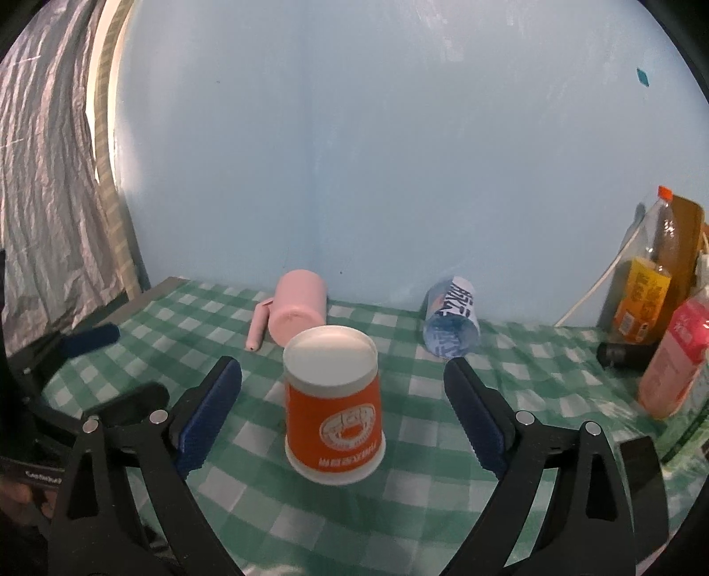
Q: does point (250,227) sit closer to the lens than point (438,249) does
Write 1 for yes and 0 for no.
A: 0
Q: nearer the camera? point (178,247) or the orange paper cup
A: orange paper cup
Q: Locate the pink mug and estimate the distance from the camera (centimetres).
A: (297,309), 30 centimeters
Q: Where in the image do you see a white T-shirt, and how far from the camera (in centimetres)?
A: not in frame
